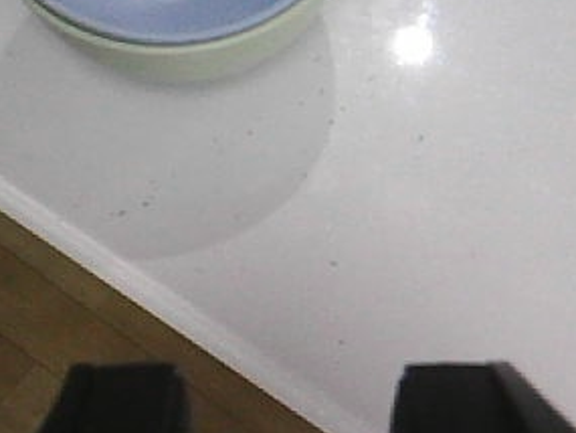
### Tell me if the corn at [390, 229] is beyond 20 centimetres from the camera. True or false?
I can't tell, because I don't see any corn.

### Where along the depth axis is the green bowl at [215, 57], counting from the camera, in cm?
It's roughly 33.8 centimetres from the lens.

